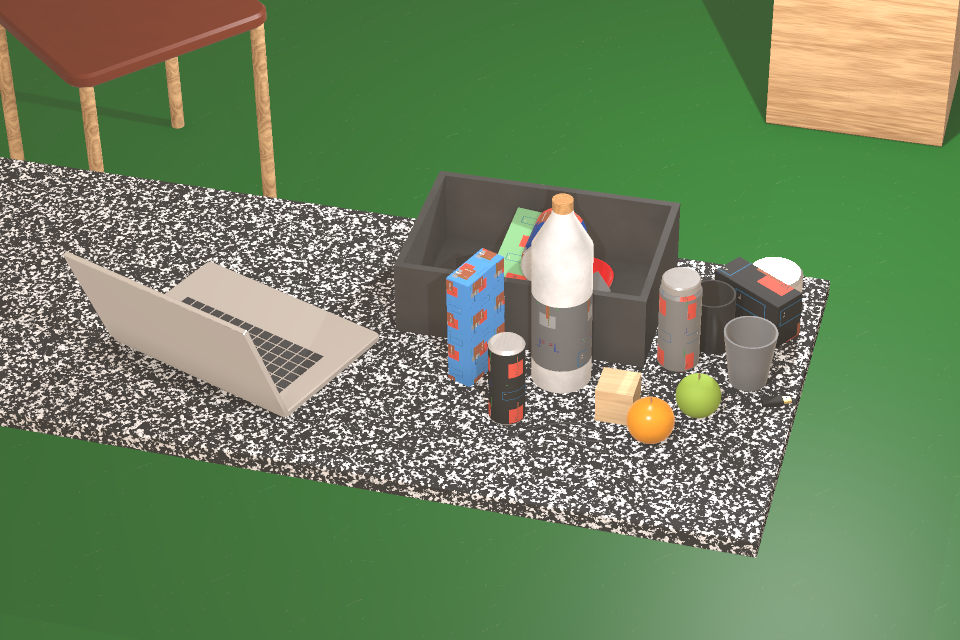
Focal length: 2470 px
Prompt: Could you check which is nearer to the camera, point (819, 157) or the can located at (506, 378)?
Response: the can located at (506, 378)

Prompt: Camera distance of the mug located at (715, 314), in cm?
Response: 361 cm

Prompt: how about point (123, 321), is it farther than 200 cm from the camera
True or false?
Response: true

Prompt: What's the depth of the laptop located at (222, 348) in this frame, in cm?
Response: 347 cm

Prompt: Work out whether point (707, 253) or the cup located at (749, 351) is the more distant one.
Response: point (707, 253)

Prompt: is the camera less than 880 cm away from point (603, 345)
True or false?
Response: true

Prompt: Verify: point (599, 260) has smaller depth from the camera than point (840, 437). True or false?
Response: true

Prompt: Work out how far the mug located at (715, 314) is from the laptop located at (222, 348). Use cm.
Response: 72 cm

